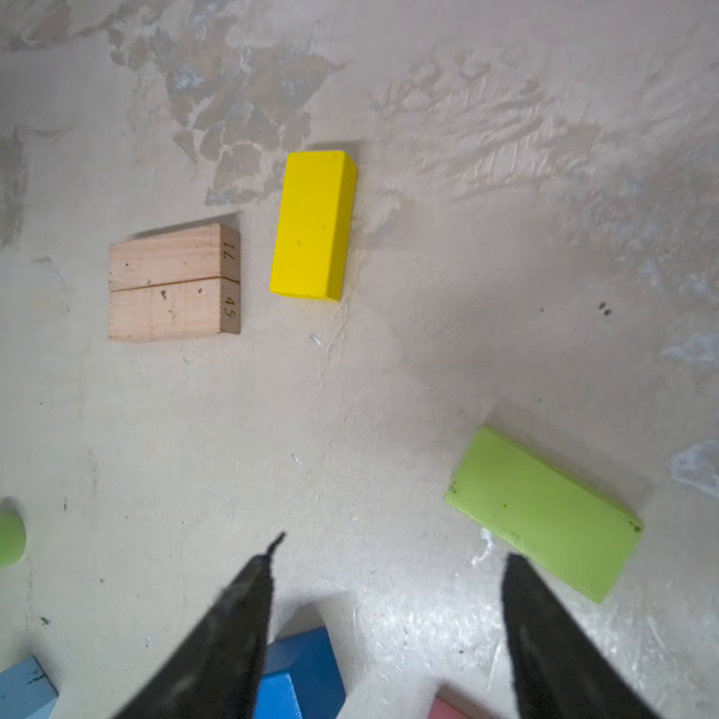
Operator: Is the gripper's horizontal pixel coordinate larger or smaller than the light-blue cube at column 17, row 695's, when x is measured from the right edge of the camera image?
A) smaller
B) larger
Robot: A
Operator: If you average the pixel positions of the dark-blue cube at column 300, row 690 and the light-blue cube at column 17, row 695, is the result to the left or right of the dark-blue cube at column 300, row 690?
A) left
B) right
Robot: A
